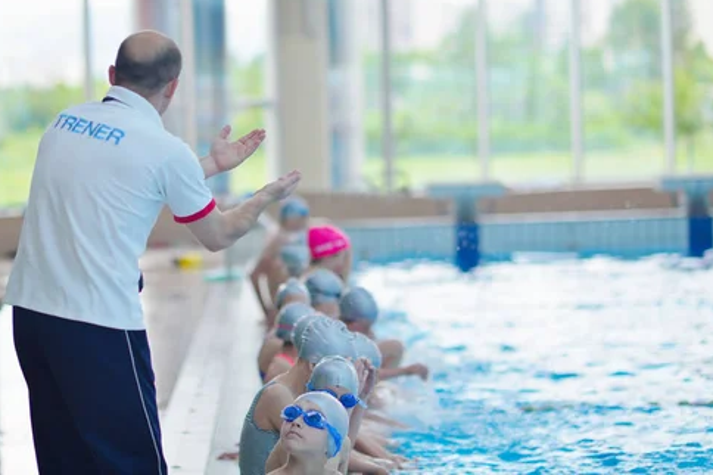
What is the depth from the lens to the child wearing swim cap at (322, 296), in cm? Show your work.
Edges: (324, 268), (325, 314)
Physical size across the line of sight ≈ 21.0 cm
Size in the image = √((325 − 324)² + (314 − 268)²) = 46 px
Focal length ≈ 2100 px
Depth = focal length × physical size ÷ size in the image = 2100 × 21.0 ÷ 46 = 958.7 cm
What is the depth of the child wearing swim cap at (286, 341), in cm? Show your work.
Edges: (302, 302), (266, 382)
Physical size across the line of sight ≈ 34.1 cm
Size in the image = √((302 − 266)² + (382 − 302)²) = 88 px
Depth = focal length × physical size ÷ size in the image = 2100 × 34.1 ÷ 88 = 813.8 cm
